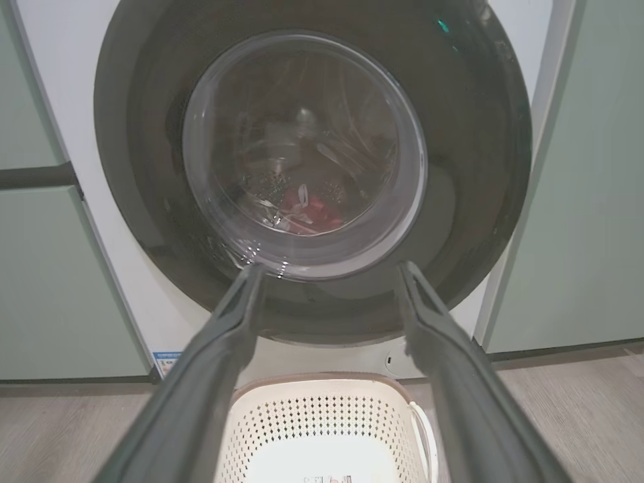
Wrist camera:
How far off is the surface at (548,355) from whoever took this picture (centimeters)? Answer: 73.6 centimeters
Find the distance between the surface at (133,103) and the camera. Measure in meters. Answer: 0.369 meters
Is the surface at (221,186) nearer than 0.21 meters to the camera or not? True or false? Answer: false
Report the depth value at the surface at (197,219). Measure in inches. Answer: 18.6 inches
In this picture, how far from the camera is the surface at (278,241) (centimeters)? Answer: 52.8 centimeters
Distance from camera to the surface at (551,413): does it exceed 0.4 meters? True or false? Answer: true
